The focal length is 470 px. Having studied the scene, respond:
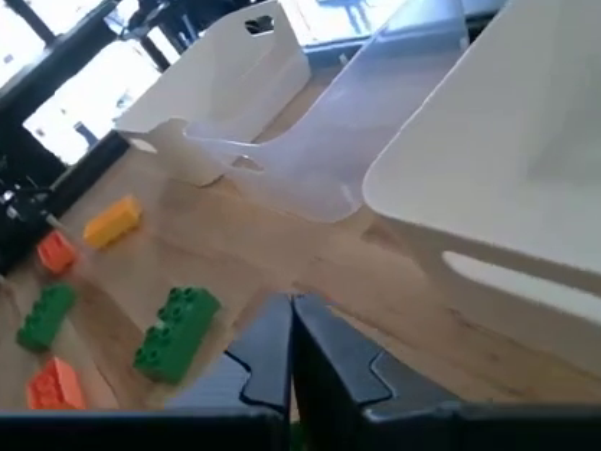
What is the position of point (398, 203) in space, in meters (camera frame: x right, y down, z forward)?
(0.040, -0.009, 0.200)

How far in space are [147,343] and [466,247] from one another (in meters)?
0.227

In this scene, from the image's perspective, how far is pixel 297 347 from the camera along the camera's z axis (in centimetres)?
8.7

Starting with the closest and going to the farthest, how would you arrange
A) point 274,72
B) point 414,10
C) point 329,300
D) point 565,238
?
point 565,238 → point 329,300 → point 414,10 → point 274,72

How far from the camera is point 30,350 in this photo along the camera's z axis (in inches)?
16.32

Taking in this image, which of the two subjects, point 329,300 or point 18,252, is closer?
point 329,300

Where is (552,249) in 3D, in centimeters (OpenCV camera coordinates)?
(11.5, 1.1, 22.8)

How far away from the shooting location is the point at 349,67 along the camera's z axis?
0.899ft

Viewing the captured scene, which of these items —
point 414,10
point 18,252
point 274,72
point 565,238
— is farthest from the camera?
point 18,252

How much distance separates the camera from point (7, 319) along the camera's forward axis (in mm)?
501

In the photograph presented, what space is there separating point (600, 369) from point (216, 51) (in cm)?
50.7

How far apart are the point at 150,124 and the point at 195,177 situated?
0.119 meters

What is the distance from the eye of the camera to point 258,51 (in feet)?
1.802

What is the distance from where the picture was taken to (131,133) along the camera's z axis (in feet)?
1.474

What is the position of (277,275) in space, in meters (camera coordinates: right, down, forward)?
(-0.017, 0.034, 0.315)

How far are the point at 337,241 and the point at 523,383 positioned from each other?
14.0cm

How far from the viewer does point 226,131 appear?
0.447 m

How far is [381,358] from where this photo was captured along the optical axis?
73 millimetres

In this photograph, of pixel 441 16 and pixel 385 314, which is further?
pixel 441 16

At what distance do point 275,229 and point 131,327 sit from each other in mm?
141

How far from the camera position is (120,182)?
61.3 cm

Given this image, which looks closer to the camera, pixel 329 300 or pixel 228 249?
pixel 329 300
